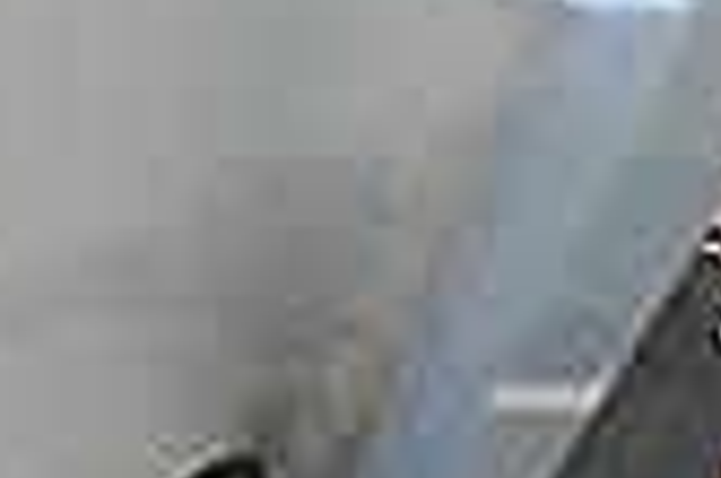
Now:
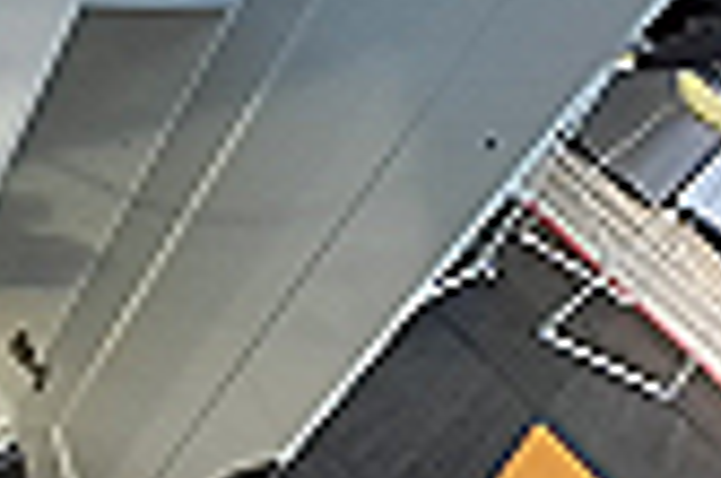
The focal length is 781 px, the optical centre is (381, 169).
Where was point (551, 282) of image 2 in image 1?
[717, 280]
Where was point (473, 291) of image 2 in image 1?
hidden
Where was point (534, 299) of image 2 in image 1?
[702, 303]
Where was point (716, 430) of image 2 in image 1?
out of view
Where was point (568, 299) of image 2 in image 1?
out of view
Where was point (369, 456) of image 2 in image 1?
out of view
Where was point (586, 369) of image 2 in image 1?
out of view
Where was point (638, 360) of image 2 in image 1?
out of view
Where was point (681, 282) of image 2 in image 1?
out of view
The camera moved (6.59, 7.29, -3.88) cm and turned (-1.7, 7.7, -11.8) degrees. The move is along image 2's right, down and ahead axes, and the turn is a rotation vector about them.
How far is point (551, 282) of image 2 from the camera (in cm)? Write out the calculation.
Match in image 1: (717, 280)
Lens distortion: small
With the camera's turn undone = (717, 280) rotated by (1.7, -7.7, 11.8) degrees = (573, 305)
Disparity in y = 305 − 282 = 23 px
Pixels from centre = 305 − 169 = 136 px
Depth = (focal length × move down − pixels from centre × move ahead) ÷ disparity = (781 × 7.29 − 136 × (-3.88)) ÷ 23 = (5693.49 − (-527.68)) ÷ 23 = 6221.17 ÷ 23 = 270.5 cm
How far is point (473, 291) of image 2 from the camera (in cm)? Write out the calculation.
Match in image 1: hidden, so can't triangulate
Depth ≈ 233.5 cm
